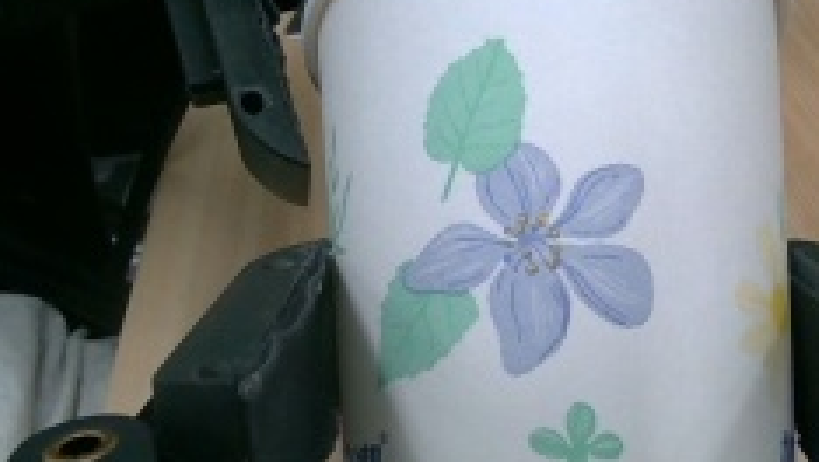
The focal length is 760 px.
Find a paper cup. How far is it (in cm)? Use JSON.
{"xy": [544, 19], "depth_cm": 7.8}
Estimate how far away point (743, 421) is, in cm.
7.9
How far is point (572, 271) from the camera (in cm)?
7.5
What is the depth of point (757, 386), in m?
0.08
